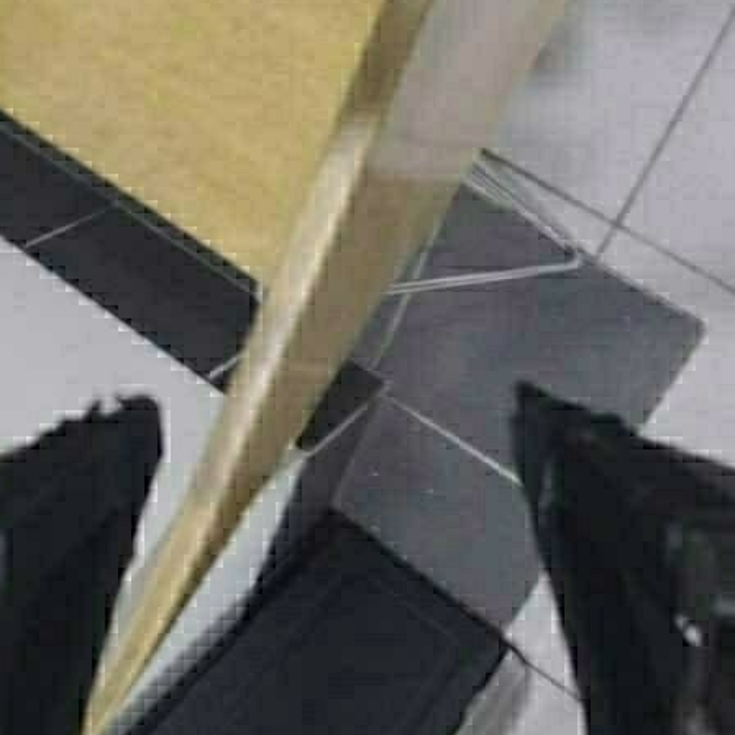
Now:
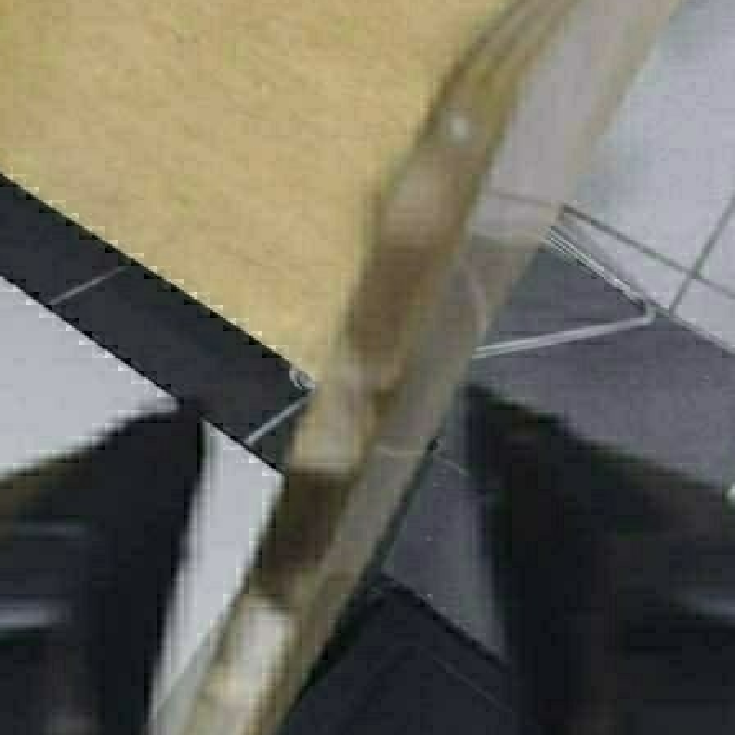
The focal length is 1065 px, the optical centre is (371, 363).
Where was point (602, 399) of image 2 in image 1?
[535, 340]
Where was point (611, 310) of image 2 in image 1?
[542, 256]
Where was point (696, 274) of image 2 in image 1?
[618, 224]
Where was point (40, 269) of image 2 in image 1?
[17, 213]
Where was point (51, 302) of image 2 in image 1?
[28, 243]
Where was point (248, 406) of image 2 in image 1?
[211, 343]
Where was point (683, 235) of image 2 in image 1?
[606, 187]
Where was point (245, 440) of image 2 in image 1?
[207, 374]
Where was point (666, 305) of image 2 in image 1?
[592, 253]
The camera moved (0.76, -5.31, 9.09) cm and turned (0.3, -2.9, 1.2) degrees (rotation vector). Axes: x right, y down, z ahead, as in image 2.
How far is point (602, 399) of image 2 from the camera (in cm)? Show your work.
In image 1: (535, 340)
Lens distortion: small
Without the rotation = (535, 340) rotated by (-0.3, 2.9, -1.2) degrees = (590, 341)
Parallax in y = 341 - 399 = -58 px
Pixels from centre = 341 - 363 = -22 px
Depth = (focal length * move down - pixels from centre * move ahead) / parallax = (1065 * (-5.31) - (-22) * 9.09) / (-58) = (-5655.15 - (-199.98)) / (-58) = -5455.17 / (-58) = 94.1 cm
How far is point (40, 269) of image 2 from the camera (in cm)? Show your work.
In image 1: (17, 213)
Lens distortion: small
Without the rotation = (17, 213) rotated by (-0.3, 2.9, -1.2) degrees = (73, 228)
Parallax in y = 228 - 269 = -41 px
Pixels from centre = 228 - 363 = -135 px
Depth = (focal length * move down - pixels from centre * move ahead) / parallax = (1065 * (-5.31) - (-135) * 9.09) / (-41) = (-5655.15 - (-1227.15)) / (-41) = -4428 / (-41) = 108.0 cm
